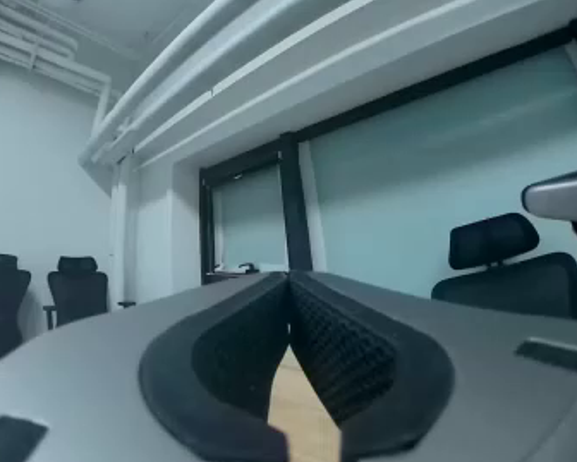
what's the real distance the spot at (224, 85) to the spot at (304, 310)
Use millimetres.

I get 1563 millimetres.

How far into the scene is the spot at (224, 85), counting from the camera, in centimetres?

Its depth is about 133.8 centimetres.

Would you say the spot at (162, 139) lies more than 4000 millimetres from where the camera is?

no

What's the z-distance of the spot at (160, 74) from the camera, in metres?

Roughly 1.083 metres.

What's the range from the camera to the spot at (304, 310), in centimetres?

It's roughly 11.2 centimetres from the lens.

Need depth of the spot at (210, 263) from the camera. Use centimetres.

Somewhere near 205.5 centimetres.

